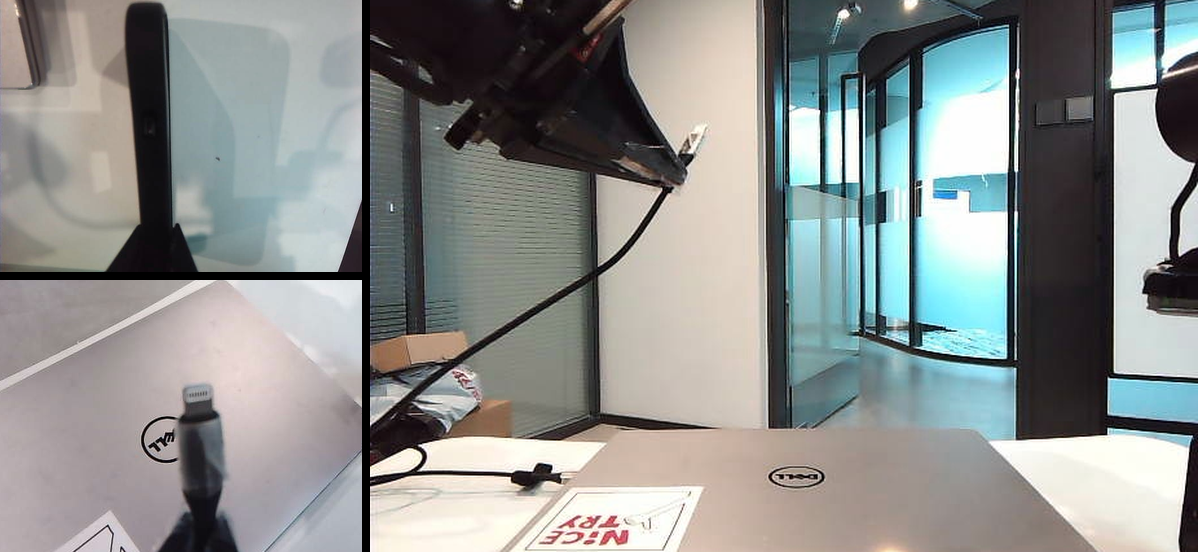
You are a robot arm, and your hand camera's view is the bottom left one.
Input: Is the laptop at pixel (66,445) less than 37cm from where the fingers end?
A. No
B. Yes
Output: B.
